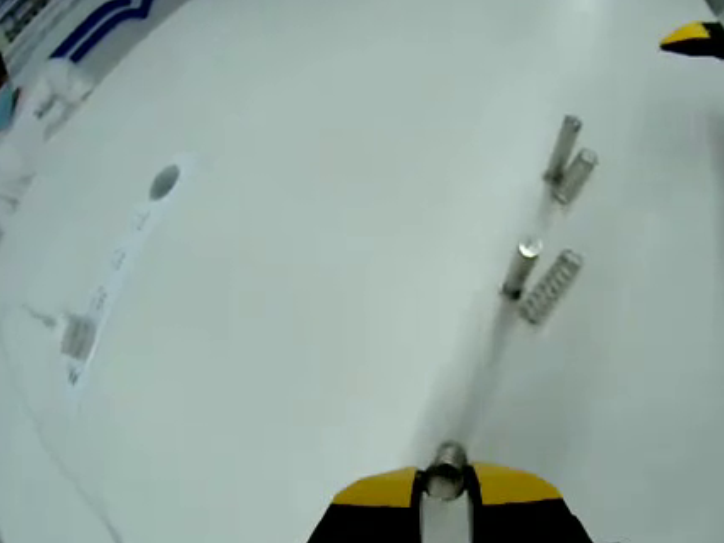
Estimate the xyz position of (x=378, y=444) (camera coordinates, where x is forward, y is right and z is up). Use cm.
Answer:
(18.7, 0.6, -9.7)

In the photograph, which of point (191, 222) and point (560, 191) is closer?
point (560, 191)

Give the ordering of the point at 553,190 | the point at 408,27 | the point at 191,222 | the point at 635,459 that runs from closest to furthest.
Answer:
the point at 635,459, the point at 553,190, the point at 191,222, the point at 408,27

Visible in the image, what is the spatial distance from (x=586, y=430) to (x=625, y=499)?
0.181 feet

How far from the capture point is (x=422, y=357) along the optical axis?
200 mm

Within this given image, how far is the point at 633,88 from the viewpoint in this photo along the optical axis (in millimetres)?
251

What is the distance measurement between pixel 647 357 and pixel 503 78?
26.6cm

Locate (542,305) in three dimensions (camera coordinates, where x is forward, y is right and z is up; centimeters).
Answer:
(19.2, 10.6, -1.9)

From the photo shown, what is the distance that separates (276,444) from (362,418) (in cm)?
5.9

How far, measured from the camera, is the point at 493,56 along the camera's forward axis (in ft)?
0.971

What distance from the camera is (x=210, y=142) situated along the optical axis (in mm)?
325

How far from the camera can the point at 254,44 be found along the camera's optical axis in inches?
15.83

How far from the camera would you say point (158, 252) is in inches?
11.16

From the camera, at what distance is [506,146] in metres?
0.246

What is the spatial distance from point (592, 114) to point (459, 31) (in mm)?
180

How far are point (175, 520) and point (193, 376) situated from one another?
0.370 ft

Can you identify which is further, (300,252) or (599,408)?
(300,252)

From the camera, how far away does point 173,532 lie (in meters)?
0.188

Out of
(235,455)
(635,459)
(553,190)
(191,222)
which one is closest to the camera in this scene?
(635,459)

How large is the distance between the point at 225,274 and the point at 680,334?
0.323 meters

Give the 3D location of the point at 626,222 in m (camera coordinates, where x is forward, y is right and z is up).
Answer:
(0.202, 0.183, 0.039)

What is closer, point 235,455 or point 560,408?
point 560,408

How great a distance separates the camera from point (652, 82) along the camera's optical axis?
0.252 metres
